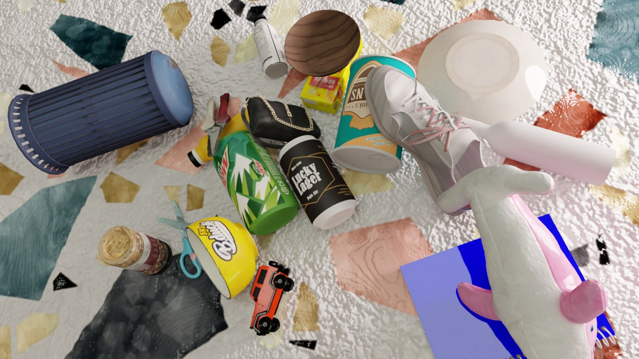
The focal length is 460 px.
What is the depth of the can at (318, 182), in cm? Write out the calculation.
Edges: (292, 139), (340, 223)
Physical size: about 14.1 cm
Size in the image = sqrt((340 - 292)^2 + (223 - 139)^2) = 97 px
Distance from the camera = focal length * physical size / size in the image = 460 * 14.1 / 97 = 66.9 cm
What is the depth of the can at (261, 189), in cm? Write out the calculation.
Edges: (226, 135), (280, 228)
Physical size: about 16.0 cm
Size in the image = sqrt((280 - 226)^2 + (228 - 135)^2) = 108 px
Distance from the camera = focal length * physical size / size in the image = 460 * 16.0 / 108 = 68.1 cm
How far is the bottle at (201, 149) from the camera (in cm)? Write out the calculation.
Edges: (191, 162), (242, 118)
Physical size: about 10.8 cm
Size in the image = sqrt((242 - 191)^2 + (162 - 118)^2) = 67 px
Distance from the camera = focal length * physical size / size in the image = 460 * 10.8 / 67 = 74.1 cm
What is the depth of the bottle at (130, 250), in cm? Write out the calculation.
Edges: (99, 242), (171, 260)
Physical size: about 10.9 cm
Size in the image = sqrt((171 - 99)^2 + (260 - 242)^2) = 74 px
Distance from the camera = focal length * physical size / size in the image = 460 * 10.9 / 74 = 67.8 cm
